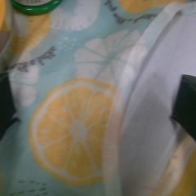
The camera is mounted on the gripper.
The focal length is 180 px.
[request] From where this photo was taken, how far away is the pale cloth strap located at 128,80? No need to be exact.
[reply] 9 cm
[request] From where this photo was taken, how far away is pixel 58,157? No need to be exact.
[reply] 9 cm
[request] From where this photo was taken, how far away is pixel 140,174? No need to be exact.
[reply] 9 cm
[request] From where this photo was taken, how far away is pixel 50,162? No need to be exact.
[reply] 9 cm
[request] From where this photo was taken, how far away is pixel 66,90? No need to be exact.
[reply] 10 cm
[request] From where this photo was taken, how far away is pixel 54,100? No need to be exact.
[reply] 9 cm
